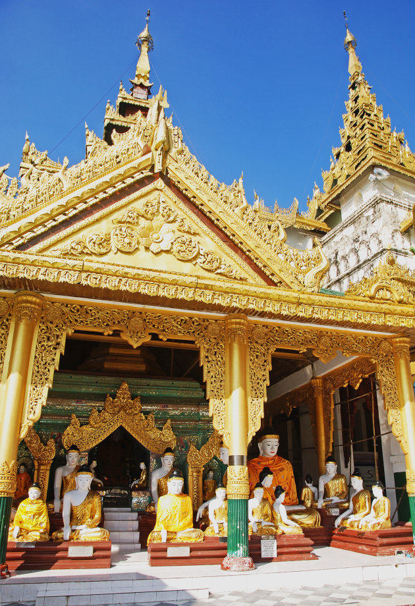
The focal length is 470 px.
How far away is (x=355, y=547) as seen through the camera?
7.57 meters

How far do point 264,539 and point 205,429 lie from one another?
3.20 meters

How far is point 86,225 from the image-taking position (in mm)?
6883

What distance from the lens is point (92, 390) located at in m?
9.34

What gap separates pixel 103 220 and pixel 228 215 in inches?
80.5

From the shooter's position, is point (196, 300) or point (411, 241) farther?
point (411, 241)

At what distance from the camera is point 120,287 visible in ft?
20.5

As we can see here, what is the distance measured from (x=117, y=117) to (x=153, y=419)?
13.9m

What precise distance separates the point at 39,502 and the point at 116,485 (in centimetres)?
417

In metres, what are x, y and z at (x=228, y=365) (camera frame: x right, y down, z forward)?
(0.32, 0.95, 7.08)

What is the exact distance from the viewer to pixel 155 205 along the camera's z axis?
7.33 m

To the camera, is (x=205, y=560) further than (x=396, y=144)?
No

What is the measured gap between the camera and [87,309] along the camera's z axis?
677 centimetres

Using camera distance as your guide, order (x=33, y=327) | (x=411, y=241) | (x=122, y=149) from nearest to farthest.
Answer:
(x=33, y=327) → (x=122, y=149) → (x=411, y=241)

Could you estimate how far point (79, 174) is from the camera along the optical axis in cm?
714

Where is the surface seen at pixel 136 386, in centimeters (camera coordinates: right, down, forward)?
(-146, 171, 960)

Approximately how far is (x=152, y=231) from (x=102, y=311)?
1.42 meters

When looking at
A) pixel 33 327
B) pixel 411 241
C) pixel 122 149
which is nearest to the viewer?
pixel 33 327

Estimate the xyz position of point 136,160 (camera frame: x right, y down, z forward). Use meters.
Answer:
(-1.14, -2.28, 7.53)

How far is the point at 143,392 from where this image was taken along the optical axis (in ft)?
31.7

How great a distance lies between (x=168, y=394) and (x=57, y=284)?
4299 mm

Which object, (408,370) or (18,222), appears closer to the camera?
(18,222)

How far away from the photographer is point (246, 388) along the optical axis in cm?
701
